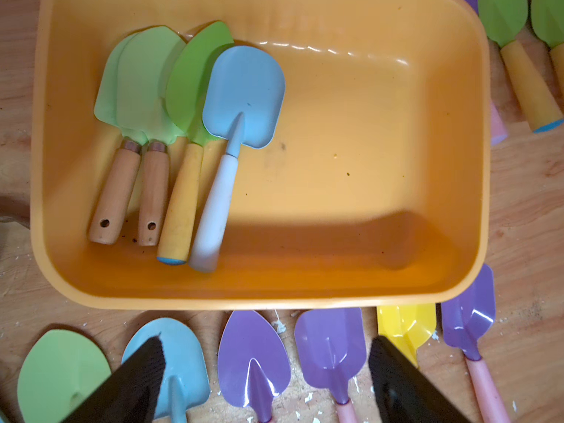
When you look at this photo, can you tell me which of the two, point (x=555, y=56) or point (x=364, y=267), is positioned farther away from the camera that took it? point (x=555, y=56)
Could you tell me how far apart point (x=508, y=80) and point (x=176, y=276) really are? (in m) 0.432
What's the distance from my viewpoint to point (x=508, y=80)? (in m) 0.322
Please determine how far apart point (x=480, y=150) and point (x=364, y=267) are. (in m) 0.143
